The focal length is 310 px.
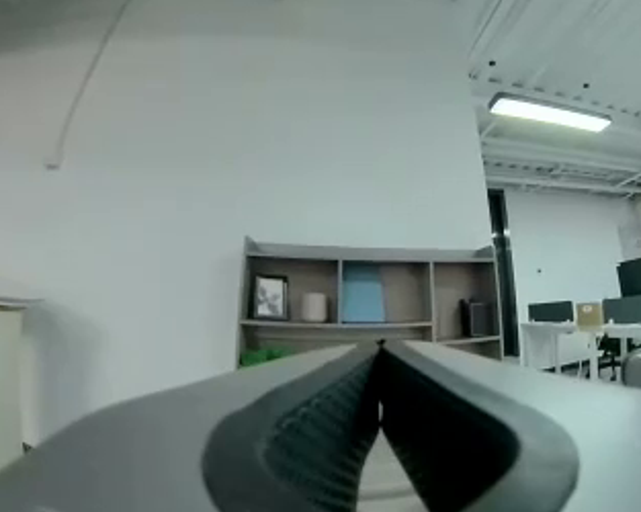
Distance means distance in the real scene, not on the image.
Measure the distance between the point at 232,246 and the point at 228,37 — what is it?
3.411 ft

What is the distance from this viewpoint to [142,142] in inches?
46.96

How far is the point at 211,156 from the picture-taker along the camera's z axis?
1180 mm

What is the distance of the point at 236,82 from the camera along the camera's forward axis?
1.23m

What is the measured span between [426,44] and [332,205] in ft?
3.38

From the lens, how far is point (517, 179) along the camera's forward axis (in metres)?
3.36

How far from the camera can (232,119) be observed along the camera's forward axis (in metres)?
1.20

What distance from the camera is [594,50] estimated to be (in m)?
1.37

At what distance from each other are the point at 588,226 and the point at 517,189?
4.476ft

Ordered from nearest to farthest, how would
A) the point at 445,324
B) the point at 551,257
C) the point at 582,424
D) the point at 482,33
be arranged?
the point at 582,424, the point at 445,324, the point at 482,33, the point at 551,257

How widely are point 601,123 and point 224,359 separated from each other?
9.370 feet

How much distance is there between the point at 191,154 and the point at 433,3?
5.236 ft

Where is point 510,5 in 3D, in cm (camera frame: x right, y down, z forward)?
(114.5, -151.0, 124.9)

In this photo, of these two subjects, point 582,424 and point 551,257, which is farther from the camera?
point 551,257

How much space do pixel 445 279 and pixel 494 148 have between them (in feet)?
8.01

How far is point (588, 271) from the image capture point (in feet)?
11.44

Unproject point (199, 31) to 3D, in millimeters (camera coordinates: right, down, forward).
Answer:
(-663, -1098, 1280)

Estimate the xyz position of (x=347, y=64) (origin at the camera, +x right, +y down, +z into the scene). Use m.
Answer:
(0.103, -0.885, 1.245)

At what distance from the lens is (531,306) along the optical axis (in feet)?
10.72

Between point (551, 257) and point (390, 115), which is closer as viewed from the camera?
point (390, 115)

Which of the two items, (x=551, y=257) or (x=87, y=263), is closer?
(x=87, y=263)

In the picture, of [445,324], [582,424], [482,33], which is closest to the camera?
[582,424]

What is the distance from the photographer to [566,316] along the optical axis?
268.0cm
